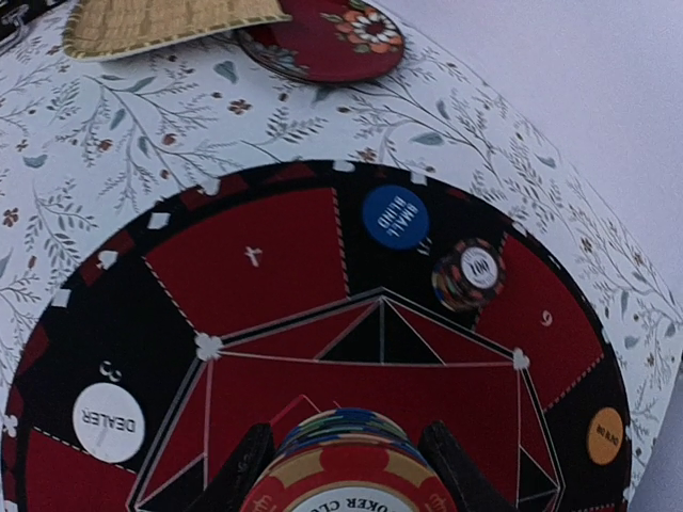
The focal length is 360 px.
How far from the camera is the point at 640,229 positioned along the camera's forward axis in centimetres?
30.1

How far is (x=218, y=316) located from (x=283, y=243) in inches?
2.38

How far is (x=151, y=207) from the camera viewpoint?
21.8 centimetres

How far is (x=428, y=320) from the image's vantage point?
227 millimetres

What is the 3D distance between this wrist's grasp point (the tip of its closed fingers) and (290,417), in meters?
0.107

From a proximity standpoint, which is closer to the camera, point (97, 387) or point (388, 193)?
point (97, 387)

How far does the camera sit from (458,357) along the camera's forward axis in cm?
22.2

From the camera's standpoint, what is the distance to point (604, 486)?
20.4cm

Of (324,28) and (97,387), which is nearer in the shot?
(97,387)

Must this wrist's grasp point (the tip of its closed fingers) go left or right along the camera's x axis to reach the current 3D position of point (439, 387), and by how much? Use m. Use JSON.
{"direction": "right", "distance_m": 0.059}

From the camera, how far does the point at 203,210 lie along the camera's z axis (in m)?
0.222

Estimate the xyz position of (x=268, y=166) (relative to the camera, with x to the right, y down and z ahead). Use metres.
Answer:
(-0.051, -0.060, 0.243)

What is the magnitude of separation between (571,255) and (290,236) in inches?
9.46

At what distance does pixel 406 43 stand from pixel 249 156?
220 millimetres

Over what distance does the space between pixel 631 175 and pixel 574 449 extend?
0.861 ft

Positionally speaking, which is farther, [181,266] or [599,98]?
[599,98]

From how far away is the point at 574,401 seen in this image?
22.7 centimetres

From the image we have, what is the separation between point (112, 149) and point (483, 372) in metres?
0.308

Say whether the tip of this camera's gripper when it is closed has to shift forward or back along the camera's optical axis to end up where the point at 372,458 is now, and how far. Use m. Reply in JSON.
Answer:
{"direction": "back", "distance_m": 0.026}

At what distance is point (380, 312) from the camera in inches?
8.76

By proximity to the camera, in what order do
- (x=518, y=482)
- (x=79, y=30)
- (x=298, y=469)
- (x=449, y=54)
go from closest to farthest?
(x=298, y=469) < (x=518, y=482) < (x=79, y=30) < (x=449, y=54)

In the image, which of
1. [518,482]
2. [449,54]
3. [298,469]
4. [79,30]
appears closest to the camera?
[298,469]

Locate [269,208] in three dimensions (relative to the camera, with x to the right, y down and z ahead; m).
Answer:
(-0.048, -0.029, 0.232)

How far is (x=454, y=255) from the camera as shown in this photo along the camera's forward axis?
0.213 m

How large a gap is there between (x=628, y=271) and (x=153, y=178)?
1.420ft

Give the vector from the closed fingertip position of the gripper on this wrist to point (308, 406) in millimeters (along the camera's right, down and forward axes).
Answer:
(-21, 34, 100)

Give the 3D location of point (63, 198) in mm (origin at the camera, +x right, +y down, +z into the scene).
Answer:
(-199, -39, 205)
